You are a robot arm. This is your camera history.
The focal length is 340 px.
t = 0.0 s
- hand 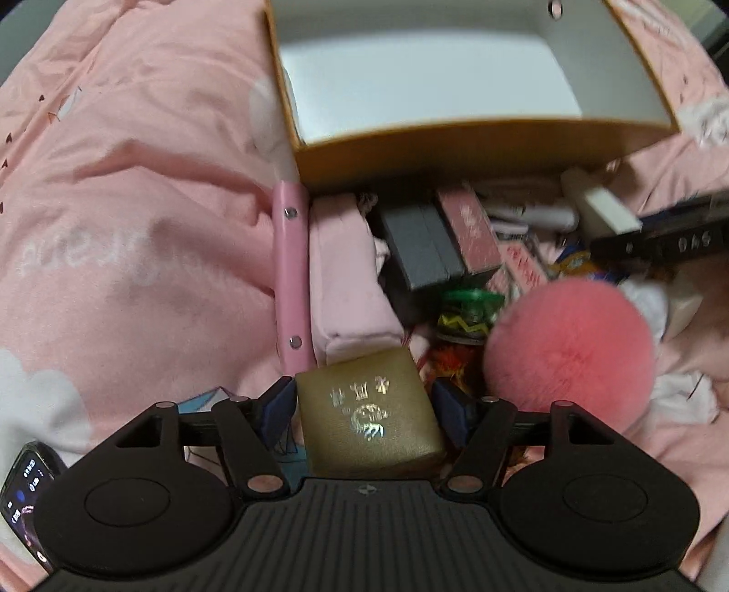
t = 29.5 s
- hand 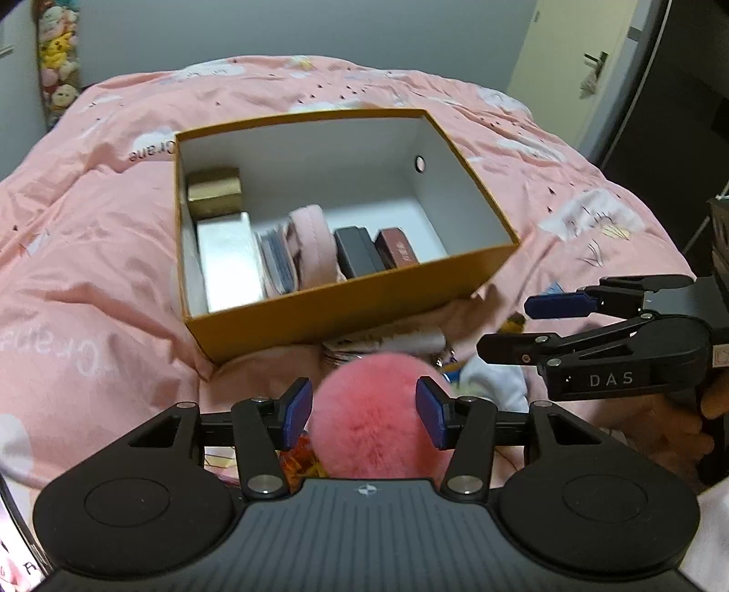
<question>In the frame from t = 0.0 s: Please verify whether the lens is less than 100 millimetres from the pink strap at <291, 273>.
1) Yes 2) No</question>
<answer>2</answer>
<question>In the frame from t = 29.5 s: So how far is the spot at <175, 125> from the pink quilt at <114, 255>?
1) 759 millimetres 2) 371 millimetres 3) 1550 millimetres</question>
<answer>2</answer>
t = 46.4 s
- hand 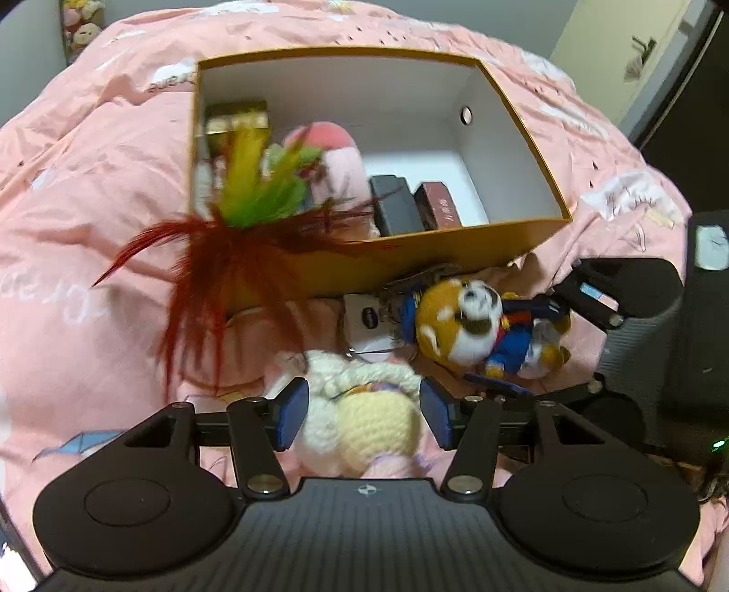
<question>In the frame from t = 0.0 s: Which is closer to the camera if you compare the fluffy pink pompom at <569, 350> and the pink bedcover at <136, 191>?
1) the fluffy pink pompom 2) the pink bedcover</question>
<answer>1</answer>
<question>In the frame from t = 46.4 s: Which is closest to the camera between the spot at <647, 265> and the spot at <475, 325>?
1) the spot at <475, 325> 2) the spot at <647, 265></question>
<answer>2</answer>
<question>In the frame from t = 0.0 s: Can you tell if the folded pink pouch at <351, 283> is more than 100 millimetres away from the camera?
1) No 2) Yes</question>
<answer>2</answer>
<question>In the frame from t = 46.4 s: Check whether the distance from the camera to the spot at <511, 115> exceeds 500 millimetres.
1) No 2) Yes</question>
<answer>1</answer>
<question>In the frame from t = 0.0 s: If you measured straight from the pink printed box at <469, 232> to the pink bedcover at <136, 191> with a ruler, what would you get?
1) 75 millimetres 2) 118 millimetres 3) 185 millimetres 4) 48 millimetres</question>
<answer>3</answer>
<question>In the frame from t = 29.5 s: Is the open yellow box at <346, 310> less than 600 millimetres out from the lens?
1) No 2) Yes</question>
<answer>2</answer>
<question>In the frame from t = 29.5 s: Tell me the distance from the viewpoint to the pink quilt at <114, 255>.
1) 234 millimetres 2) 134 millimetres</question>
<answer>1</answer>
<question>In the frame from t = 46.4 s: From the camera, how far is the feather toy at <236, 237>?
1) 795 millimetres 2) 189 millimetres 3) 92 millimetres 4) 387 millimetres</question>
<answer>2</answer>
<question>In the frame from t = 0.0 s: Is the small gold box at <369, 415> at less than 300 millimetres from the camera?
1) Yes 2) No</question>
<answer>1</answer>
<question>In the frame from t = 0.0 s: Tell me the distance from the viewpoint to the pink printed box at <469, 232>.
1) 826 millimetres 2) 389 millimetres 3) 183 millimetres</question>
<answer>3</answer>
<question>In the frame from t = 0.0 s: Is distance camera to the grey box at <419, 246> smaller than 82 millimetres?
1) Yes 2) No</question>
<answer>2</answer>
